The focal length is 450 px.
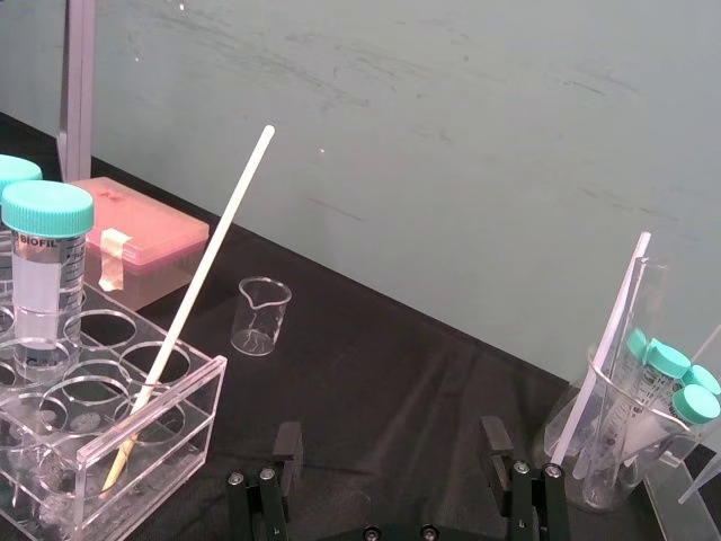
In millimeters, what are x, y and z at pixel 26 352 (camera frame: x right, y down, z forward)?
(-166, 37, 216)

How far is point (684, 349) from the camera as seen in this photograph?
677mm

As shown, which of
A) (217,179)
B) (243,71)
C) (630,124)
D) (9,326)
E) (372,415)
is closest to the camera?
(9,326)

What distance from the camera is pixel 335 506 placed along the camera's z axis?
25.1cm

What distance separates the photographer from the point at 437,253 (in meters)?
0.754

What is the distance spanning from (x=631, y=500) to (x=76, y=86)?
0.615 meters

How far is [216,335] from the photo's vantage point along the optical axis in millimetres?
347

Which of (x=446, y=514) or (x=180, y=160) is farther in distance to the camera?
(x=180, y=160)

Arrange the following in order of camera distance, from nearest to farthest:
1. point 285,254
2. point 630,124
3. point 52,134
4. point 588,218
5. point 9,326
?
1. point 9,326
2. point 285,254
3. point 630,124
4. point 588,218
5. point 52,134

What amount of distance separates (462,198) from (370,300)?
0.319 meters

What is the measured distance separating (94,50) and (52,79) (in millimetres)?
613

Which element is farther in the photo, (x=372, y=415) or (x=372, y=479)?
(x=372, y=415)

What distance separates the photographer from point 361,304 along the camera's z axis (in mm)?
462

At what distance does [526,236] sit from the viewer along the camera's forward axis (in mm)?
699

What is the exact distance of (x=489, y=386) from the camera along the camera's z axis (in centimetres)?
40.7

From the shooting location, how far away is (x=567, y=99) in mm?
622

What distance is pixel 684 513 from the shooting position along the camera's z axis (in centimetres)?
30.9

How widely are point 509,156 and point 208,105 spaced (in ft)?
1.755

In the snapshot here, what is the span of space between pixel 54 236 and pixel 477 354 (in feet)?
1.209

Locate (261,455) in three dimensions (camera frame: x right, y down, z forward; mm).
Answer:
(-62, 107, 265)

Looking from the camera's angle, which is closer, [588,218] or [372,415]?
[372,415]

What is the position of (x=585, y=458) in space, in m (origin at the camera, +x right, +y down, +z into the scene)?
(0.156, 0.127, 0.311)

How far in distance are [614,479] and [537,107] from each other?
1.688 feet
